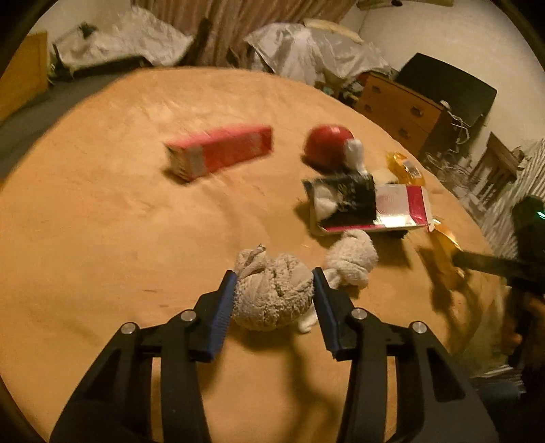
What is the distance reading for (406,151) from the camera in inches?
23.08

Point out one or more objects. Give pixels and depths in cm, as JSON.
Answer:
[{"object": "crumpled grey tissue wad", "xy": [274, 296], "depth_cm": 10.6}, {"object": "long red box", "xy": [221, 152], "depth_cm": 22.1}]

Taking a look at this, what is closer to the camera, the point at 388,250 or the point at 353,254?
the point at 353,254

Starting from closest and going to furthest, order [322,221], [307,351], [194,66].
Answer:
[307,351] < [322,221] < [194,66]

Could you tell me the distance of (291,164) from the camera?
27.9 cm

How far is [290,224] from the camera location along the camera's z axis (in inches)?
7.86

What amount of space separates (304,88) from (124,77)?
0.936 meters

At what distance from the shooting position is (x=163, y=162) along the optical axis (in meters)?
0.221

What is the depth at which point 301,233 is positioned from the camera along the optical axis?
19.6cm

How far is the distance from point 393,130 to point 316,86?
866mm

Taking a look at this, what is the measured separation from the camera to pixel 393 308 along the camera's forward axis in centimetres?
16.5

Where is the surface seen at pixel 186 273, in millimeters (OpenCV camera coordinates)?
(-65, 35, 140)

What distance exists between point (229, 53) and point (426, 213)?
241.0cm

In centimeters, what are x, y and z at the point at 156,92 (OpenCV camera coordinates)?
(-34.6, -38.8, 44.7)

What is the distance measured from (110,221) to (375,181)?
29.1 centimetres

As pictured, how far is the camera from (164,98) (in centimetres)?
40.7

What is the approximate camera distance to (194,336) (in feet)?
0.210

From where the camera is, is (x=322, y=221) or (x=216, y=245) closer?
(x=216, y=245)
